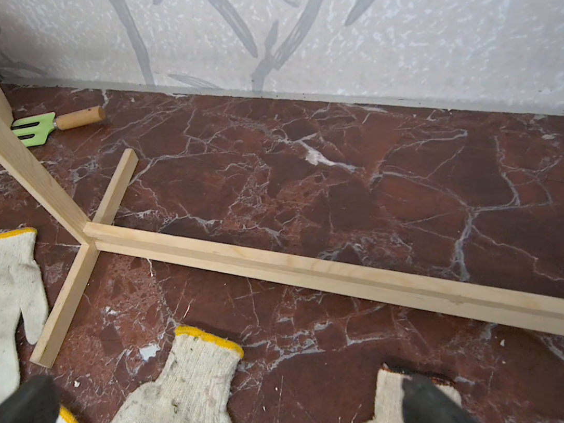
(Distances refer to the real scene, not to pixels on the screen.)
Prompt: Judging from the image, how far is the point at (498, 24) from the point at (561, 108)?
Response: About 13.7 centimeters.

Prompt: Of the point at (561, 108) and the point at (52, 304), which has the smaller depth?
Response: The point at (52, 304).

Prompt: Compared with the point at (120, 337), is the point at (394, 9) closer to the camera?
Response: No.

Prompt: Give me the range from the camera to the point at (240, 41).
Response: About 51.3 centimeters.

